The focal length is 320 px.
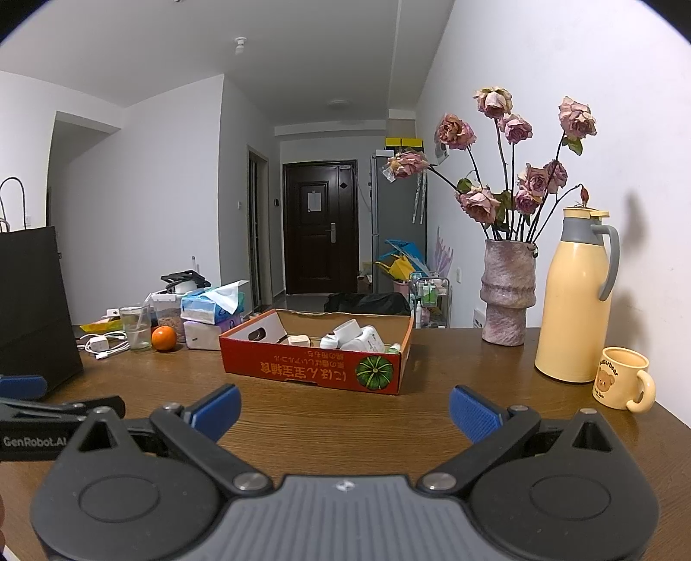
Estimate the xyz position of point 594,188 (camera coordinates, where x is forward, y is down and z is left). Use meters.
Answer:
(0.583, -0.308, -0.622)

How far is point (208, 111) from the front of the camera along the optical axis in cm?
244.7

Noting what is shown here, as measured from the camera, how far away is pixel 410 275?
246.7 cm

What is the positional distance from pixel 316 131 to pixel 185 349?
4.480 m

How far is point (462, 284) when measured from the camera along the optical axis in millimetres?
1903

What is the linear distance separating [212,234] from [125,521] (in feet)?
10.018

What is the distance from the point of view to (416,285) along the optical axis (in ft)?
7.152

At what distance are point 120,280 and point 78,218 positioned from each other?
1082 millimetres

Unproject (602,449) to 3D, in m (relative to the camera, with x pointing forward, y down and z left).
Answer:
(0.061, 0.038, -0.070)

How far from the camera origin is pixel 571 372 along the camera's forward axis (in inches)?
18.06

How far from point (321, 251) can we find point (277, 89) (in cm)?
251.7

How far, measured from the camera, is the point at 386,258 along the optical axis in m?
2.962

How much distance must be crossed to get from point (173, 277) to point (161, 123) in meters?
2.941

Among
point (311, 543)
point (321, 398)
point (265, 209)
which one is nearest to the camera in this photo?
point (311, 543)

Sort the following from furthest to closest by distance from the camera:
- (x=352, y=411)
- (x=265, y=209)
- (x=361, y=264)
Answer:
(x=361, y=264), (x=265, y=209), (x=352, y=411)

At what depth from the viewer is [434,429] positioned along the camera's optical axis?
1.271 ft

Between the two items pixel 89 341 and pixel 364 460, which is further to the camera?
pixel 89 341

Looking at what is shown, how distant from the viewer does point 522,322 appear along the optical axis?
657 mm

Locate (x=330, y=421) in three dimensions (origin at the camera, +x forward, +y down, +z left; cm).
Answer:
(41.5, 14.8, 2.2)

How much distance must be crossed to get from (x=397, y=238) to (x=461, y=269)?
1.326 m

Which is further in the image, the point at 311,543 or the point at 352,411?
the point at 352,411

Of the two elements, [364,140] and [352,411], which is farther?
[364,140]

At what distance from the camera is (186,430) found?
7.3 centimetres
